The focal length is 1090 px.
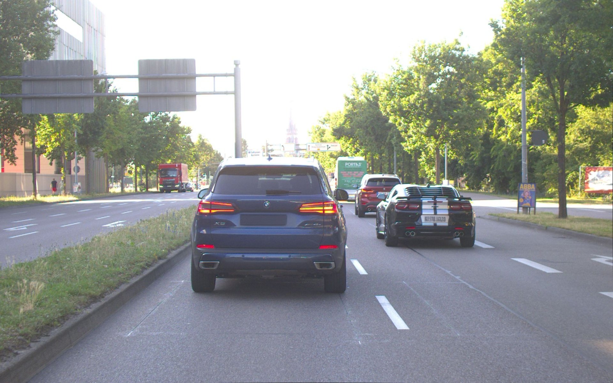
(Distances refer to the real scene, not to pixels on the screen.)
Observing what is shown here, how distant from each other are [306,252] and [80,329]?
12.1 ft

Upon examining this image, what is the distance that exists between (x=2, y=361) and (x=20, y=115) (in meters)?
67.4

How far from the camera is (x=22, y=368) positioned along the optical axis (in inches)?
302

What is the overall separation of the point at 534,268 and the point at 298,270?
22.7 ft

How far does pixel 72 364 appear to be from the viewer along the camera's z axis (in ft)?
28.9

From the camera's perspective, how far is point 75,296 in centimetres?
1111

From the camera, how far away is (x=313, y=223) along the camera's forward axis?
12.7 meters

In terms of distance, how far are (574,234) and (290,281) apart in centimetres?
1699

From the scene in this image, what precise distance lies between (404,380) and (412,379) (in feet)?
0.21

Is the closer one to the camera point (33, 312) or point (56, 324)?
point (56, 324)

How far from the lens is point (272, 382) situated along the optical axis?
8.22 metres

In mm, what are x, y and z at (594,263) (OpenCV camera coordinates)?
(5179, 1337, 19514)

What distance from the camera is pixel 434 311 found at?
1243 cm

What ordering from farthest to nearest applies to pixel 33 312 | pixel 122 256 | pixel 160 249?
pixel 160 249
pixel 122 256
pixel 33 312

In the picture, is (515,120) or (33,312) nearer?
(33,312)

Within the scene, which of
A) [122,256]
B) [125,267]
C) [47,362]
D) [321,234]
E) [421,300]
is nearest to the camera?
[47,362]

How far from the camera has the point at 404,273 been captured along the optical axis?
17260 millimetres

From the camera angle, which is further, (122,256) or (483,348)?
(122,256)

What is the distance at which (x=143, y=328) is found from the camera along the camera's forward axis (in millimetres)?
10787

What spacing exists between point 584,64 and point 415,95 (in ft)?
101

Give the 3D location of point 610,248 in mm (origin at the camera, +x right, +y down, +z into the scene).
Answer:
(6617, 1304, 23633)

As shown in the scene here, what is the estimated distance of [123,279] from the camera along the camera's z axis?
44.4 feet

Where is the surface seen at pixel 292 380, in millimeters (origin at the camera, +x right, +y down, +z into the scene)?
(-92, 1443, 8244)
